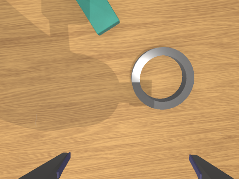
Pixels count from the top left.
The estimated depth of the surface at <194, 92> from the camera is thirty-five centimetres.
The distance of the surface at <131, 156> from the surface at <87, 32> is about twenty-three centimetres.
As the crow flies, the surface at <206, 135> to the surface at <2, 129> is thirty-six centimetres.
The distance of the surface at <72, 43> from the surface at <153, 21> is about fourteen centimetres.
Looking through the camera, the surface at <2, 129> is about thirty-seven centimetres away.
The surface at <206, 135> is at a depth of thirty-seven centimetres.
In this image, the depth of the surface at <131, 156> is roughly thirty-eight centimetres.
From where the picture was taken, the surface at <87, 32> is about thirty-four centimetres away.
